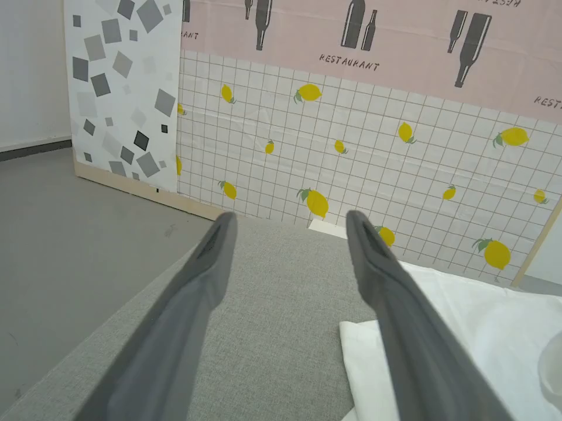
1. Estimate depth: the wall at (375, 158).
Roughly 920 mm from the viewpoint.
2. Estimate the distance from the camera to the spot at (320, 330).
About 318 mm from the camera.
3. Which is at less depth: the spot at (27, 294) or the spot at (225, 349)?
Pretty sure it's the spot at (225, 349).
4. Please tell me the depth of the spot at (492, 97) as seen from the camera.
Close to 769 mm.
5. Camera distance of the spot at (175, 73)?
Maybe 1007 mm.
6. how far away is the spot at (76, 213) from the camera in this shot
It's about 1134 mm away.
